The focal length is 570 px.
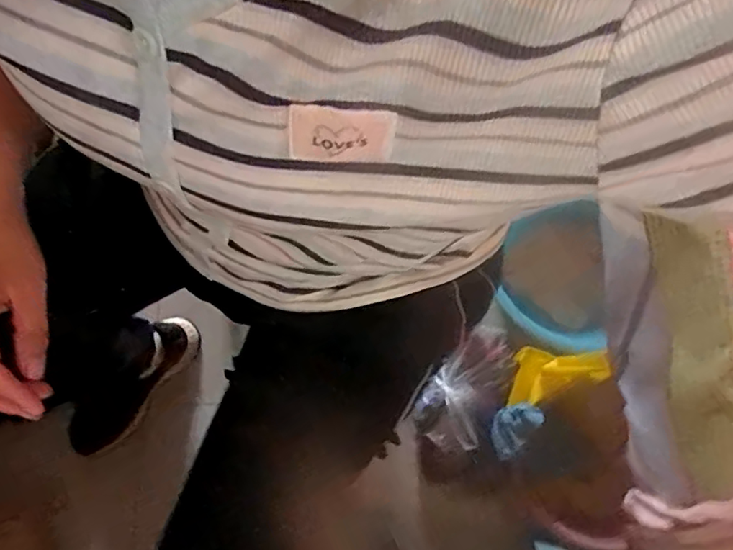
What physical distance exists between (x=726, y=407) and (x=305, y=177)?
17.00 inches

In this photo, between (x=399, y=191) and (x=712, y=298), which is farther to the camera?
(x=712, y=298)

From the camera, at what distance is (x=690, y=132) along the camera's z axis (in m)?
0.209

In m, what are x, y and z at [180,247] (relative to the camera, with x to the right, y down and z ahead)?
(-0.158, -0.023, 0.481)

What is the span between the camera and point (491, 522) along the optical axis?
0.818 metres

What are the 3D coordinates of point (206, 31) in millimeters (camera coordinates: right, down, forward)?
(-61, -92, 215)

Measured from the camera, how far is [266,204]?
0.272 metres

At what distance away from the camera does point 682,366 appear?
526 mm

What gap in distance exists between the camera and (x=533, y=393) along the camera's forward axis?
0.800 metres

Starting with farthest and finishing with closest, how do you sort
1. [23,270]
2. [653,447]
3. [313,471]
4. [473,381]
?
1. [473,381]
2. [653,447]
3. [313,471]
4. [23,270]

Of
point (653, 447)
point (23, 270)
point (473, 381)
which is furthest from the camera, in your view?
point (473, 381)

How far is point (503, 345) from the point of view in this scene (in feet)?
2.843

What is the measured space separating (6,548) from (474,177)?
0.885 meters

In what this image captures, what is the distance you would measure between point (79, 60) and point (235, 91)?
7.5 cm

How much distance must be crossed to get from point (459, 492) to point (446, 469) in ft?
0.127

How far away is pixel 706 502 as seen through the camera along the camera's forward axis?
1.588 feet

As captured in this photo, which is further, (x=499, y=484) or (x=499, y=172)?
(x=499, y=484)

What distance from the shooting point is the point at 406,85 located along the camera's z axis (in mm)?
207

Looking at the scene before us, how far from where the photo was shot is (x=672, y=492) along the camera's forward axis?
1.828 feet

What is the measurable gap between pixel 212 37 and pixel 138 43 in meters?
0.035

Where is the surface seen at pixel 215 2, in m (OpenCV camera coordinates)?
(-0.055, -0.099, 0.206)

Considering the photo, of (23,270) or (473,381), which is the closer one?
(23,270)
